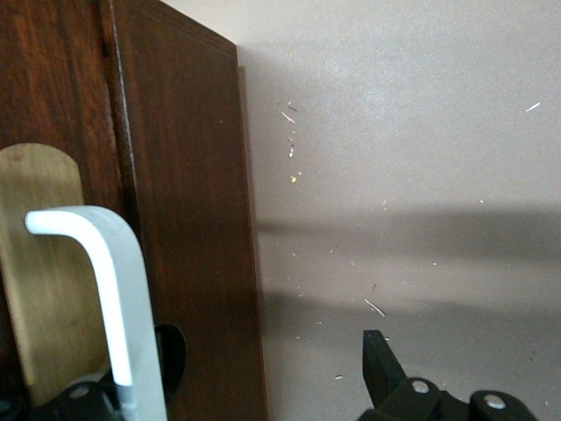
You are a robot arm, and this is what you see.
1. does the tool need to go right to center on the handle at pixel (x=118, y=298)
nope
